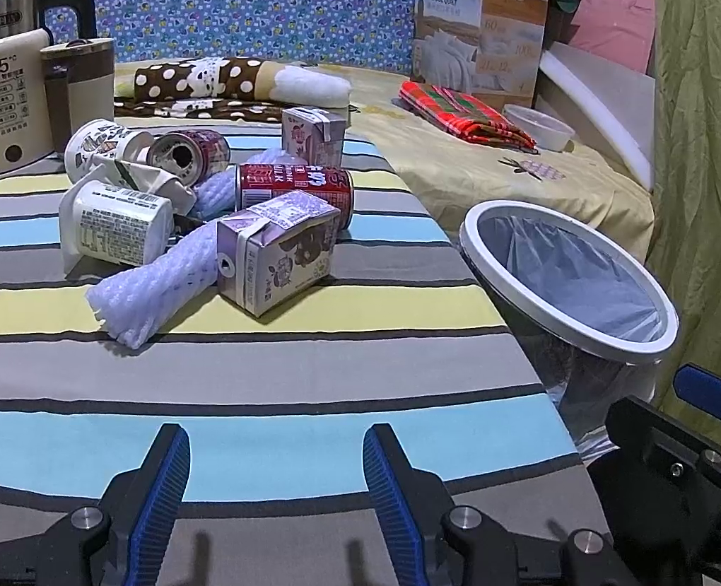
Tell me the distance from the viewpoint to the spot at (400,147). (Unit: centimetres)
about 80.9 centimetres

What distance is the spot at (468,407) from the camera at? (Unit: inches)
about 8.9 inches

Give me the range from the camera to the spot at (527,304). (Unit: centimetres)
about 31.3 centimetres

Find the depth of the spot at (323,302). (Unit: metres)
about 0.272 metres

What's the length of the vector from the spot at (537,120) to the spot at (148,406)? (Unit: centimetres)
about 141.4 centimetres

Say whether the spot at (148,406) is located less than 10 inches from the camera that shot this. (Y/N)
Y

